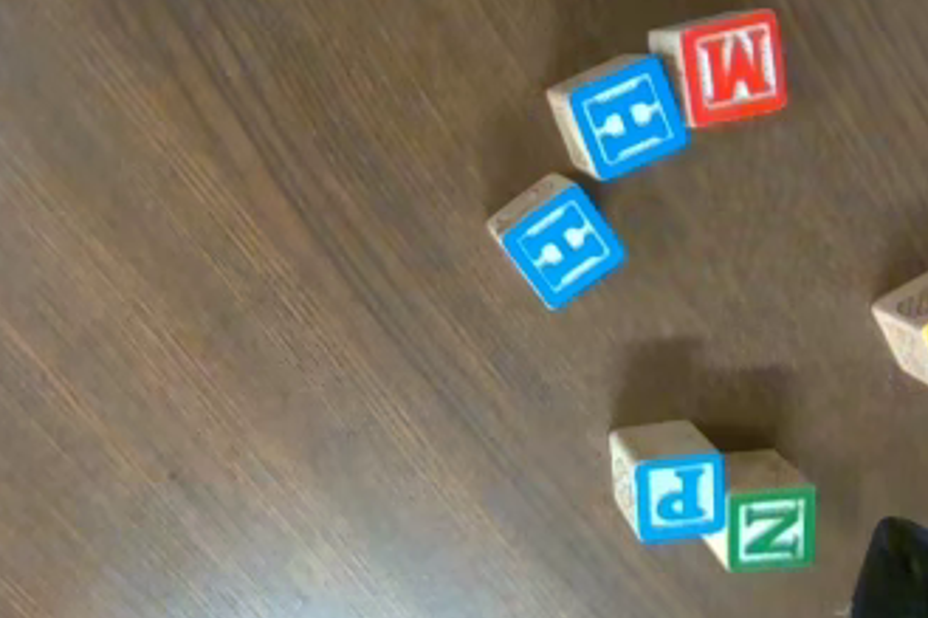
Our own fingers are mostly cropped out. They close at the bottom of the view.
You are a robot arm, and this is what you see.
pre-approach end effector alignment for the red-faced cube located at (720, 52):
Right 113 millimeters and up 10 millimeters
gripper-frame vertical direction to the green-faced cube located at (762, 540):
Down
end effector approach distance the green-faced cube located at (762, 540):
171 millimeters
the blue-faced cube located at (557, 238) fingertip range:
210 millimeters
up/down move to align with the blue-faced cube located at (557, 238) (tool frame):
Down 46 millimeters
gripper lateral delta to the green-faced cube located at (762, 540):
Right 143 millimeters
